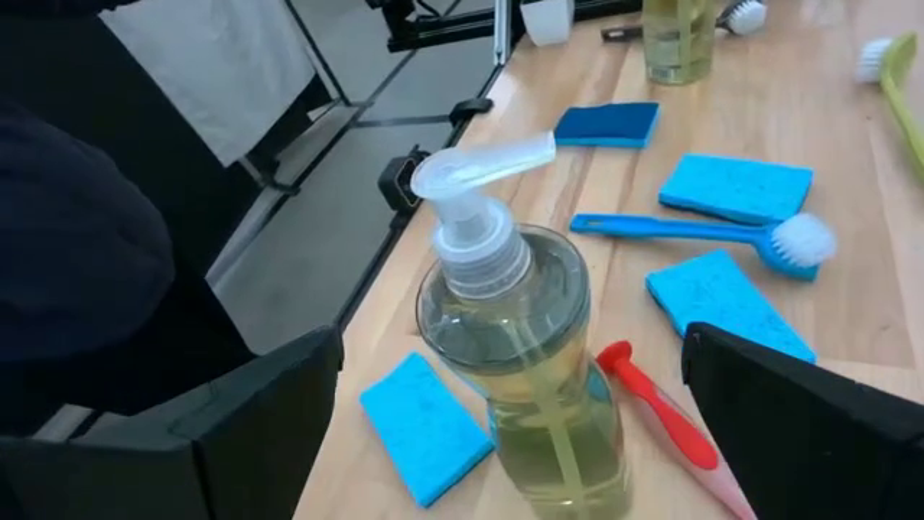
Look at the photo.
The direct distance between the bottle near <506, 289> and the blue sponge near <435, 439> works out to 219 mm.
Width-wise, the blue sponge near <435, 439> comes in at 61 mm.
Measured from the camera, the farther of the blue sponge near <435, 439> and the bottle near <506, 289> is the blue sponge.
